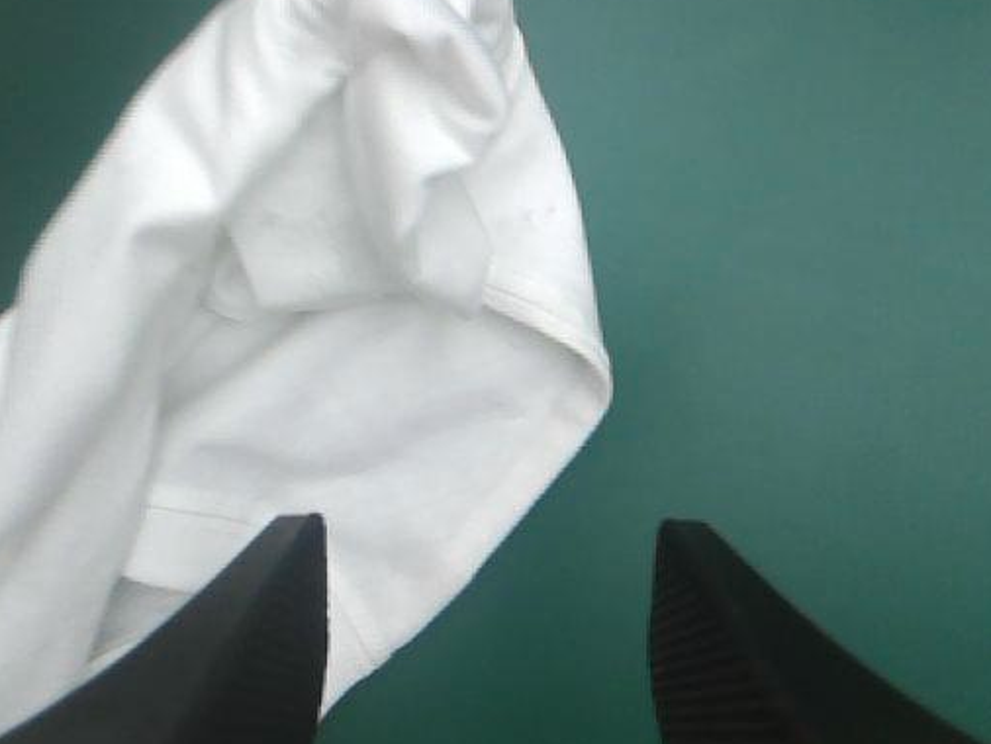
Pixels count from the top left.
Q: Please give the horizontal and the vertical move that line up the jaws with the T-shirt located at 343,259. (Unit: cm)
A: 3.1 centimeters to the left, 1.5 centimeters up
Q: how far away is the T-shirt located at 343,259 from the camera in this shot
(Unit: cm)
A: 20.6 centimeters
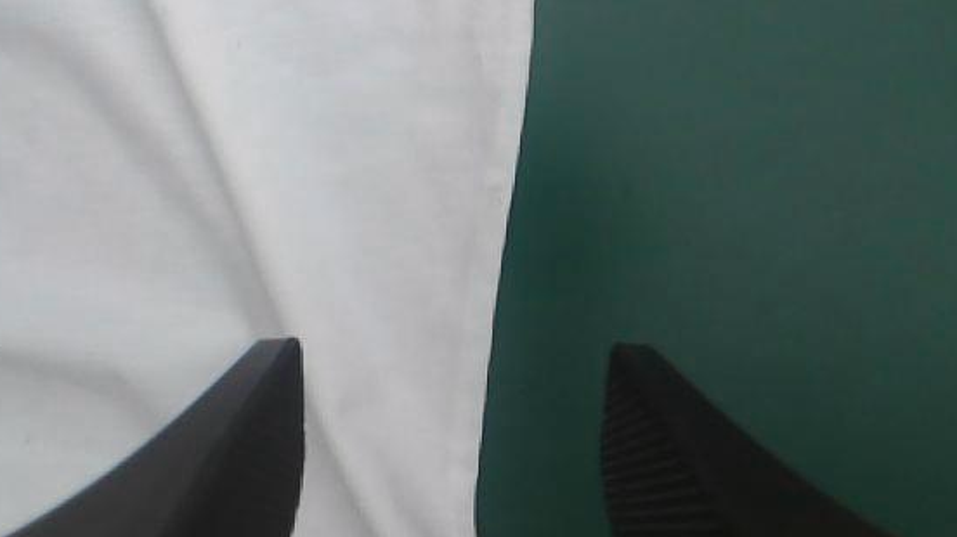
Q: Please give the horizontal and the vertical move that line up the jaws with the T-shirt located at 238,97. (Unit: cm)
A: 6.5 centimeters to the left, 0.3 centimeters up
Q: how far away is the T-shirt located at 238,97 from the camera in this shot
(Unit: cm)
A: 26.4 centimeters
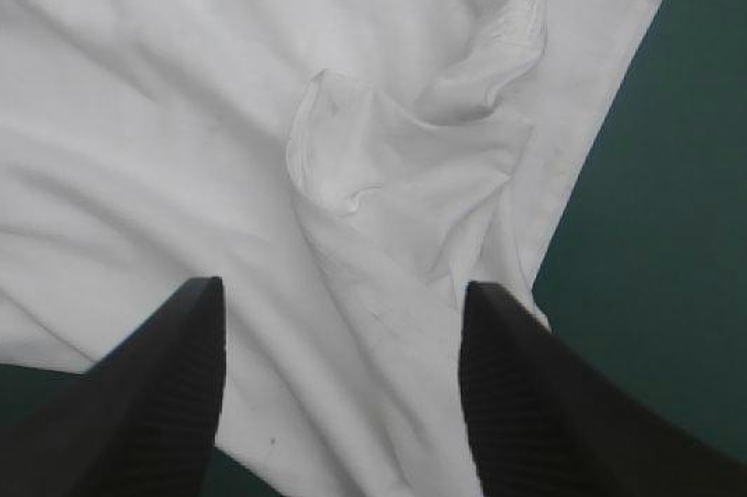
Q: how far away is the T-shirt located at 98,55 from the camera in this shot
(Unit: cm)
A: 32.1 centimeters
